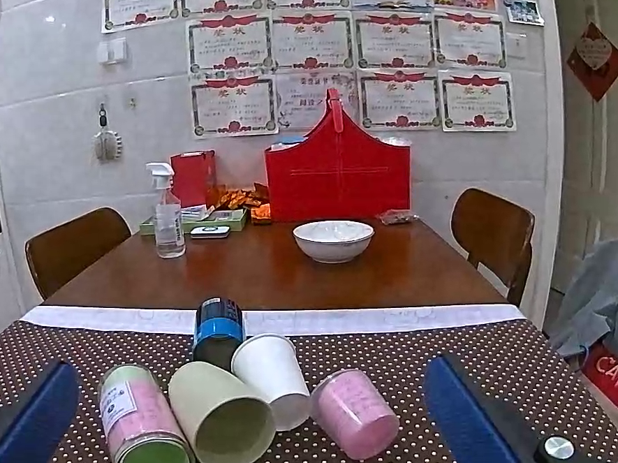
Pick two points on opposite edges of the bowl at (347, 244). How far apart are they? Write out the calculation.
Physical size ≈ 14.8 cm
Opposite edges: (297, 241), (369, 241)
Apparent size = 369 - 297 = 72 px
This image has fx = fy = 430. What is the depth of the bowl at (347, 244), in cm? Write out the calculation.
Distance from the camera = focal length * physical size / apparent size = 430 * 14.8 / 72 = 88.4 cm
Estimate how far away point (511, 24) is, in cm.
116.7
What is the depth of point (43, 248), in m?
0.959
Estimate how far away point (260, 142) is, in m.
1.394
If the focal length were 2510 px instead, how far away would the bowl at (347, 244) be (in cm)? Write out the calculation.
Distance from the camera = focal length * physical size / apparent size = 2510 * 14.8 / 72 = 515.9 cm
